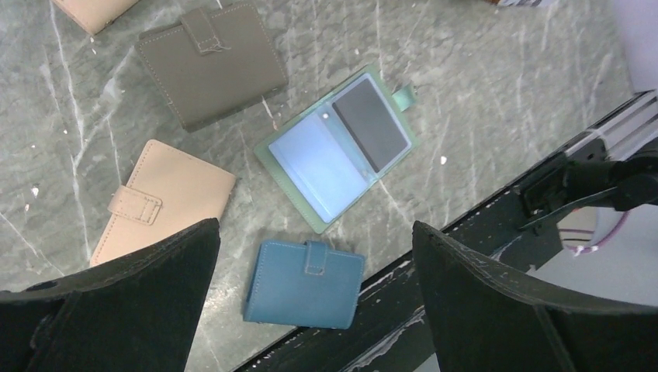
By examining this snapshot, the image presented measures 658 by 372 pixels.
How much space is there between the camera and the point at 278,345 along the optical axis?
1.066 feet

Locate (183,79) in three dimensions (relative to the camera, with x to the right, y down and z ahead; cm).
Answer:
(-11.6, -8.7, 26.7)

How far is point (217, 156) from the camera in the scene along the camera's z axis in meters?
0.300

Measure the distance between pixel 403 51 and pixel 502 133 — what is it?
178 millimetres

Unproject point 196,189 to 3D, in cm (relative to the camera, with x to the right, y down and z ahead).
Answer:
(-10.7, 0.1, 27.3)

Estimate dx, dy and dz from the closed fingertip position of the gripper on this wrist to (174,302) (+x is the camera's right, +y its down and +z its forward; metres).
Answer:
(-0.043, 0.019, -0.042)

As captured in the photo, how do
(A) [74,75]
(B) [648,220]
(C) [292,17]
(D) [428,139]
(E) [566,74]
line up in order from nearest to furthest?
(A) [74,75]
(C) [292,17]
(D) [428,139]
(E) [566,74]
(B) [648,220]

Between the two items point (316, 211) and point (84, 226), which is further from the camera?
point (316, 211)

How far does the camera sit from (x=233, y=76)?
0.935 ft

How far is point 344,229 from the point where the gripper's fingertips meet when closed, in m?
0.203

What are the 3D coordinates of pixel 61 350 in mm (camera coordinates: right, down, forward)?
(-50, 31, 62)

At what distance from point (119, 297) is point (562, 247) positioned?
1.861ft

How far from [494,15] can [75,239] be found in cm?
52.4

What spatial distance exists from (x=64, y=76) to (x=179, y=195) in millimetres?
126

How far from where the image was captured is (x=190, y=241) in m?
0.119

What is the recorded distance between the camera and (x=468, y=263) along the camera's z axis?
0.094 metres

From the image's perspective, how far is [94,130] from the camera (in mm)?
263

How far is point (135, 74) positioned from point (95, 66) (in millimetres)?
28

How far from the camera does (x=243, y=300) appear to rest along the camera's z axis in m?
0.309

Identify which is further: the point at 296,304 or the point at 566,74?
the point at 566,74

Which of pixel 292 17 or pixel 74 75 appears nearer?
pixel 74 75

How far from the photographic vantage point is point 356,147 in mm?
342

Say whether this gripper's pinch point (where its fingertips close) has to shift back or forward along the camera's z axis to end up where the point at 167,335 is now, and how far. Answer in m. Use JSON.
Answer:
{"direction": "back", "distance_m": 0.047}

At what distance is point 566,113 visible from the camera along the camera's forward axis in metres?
0.493

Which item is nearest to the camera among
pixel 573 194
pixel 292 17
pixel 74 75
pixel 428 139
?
pixel 74 75

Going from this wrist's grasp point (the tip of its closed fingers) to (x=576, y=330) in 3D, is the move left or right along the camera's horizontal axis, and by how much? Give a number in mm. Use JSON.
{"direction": "right", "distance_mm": 45}

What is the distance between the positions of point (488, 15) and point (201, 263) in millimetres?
470
